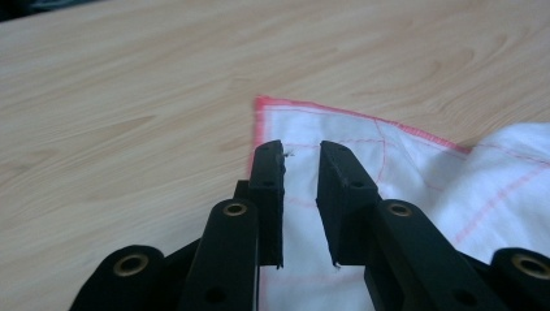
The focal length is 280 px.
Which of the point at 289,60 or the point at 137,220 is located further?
the point at 289,60

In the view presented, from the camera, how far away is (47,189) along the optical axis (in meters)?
0.18

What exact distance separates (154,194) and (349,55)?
0.681ft

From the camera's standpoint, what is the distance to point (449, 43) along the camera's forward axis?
0.911 ft

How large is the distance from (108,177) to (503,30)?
1.284 ft

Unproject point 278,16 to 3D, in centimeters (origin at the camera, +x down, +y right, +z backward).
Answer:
(-14.9, 0.4, -30.1)

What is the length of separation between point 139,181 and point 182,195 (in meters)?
0.03

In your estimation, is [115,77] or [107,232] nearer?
[107,232]

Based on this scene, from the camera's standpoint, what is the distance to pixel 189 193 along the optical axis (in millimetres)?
185

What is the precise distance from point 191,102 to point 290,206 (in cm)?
11.9

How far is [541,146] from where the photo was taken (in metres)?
0.20

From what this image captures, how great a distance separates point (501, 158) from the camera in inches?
7.64

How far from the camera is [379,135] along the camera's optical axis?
21.2cm

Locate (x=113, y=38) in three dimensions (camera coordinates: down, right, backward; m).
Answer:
(-0.116, -0.160, -0.277)

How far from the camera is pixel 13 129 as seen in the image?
21.3 centimetres

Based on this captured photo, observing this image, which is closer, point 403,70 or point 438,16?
point 403,70

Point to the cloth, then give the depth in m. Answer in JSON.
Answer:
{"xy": [415, 169], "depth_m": 0.196}

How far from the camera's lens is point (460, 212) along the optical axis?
6.82 inches
